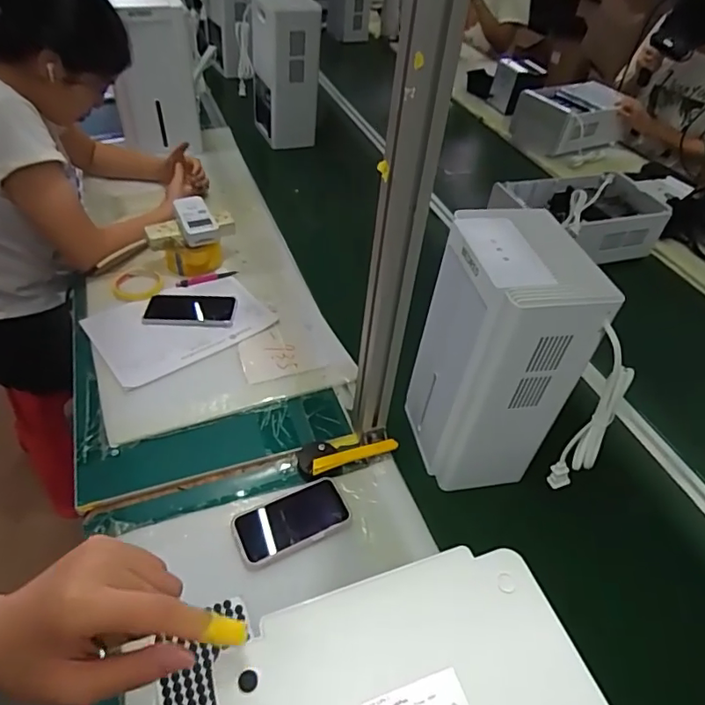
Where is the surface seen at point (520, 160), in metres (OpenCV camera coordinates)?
(0.537, -0.612, 1.697)

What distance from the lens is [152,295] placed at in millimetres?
1032

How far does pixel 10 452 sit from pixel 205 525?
1279mm

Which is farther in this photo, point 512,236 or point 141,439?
point 141,439

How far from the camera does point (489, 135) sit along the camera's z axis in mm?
1751

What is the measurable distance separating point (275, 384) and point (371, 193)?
0.626 metres

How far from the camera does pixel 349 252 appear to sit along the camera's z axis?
1.307 meters

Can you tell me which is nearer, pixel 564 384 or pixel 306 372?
pixel 564 384

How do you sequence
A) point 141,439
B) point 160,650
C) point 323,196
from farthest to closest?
point 323,196 > point 141,439 > point 160,650

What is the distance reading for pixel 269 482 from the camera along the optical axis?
757 mm

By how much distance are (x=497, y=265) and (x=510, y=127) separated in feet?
4.361

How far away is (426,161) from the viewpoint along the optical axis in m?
0.501

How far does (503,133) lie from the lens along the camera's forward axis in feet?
5.749

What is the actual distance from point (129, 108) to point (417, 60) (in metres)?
1.238

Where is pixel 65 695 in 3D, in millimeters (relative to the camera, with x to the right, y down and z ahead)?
(-140, 168, 260)

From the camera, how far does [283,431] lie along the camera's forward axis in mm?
826

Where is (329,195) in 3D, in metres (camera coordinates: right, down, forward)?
(-0.059, -0.400, 1.357)

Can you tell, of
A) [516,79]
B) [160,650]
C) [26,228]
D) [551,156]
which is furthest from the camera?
[516,79]

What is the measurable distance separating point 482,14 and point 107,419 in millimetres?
2512

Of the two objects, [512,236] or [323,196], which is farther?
[323,196]

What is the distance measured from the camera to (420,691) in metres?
0.281

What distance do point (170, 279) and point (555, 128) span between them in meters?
1.231

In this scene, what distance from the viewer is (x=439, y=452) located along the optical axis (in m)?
0.756
